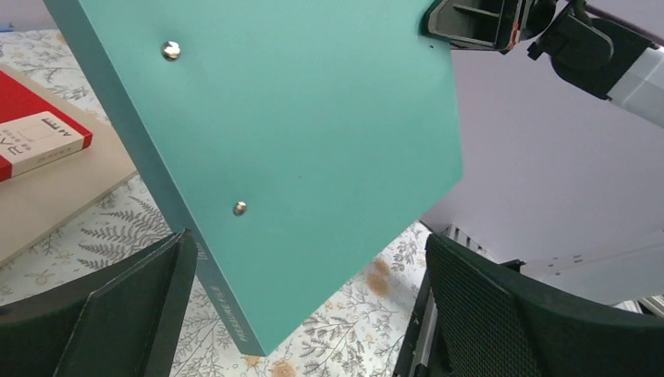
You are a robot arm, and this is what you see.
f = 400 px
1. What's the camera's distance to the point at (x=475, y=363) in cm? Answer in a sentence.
Seen from the camera, the point at (x=475, y=363) lies at a depth of 10 cm.
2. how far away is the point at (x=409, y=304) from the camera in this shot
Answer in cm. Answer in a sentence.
In camera coordinates, the point at (x=409, y=304) has a depth of 60 cm.
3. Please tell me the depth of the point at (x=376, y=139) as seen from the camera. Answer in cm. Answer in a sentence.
From the lens, the point at (x=376, y=139) is about 27 cm away.
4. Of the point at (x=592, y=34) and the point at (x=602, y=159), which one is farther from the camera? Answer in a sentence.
Seen from the camera, of the point at (x=602, y=159) and the point at (x=592, y=34) the further one is the point at (x=602, y=159).
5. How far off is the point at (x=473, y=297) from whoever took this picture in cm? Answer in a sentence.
Measured from the camera, the point at (x=473, y=297) is 10 cm away.
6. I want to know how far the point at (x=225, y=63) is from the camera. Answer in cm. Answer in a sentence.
The range from the camera to the point at (x=225, y=63) is 18 cm.
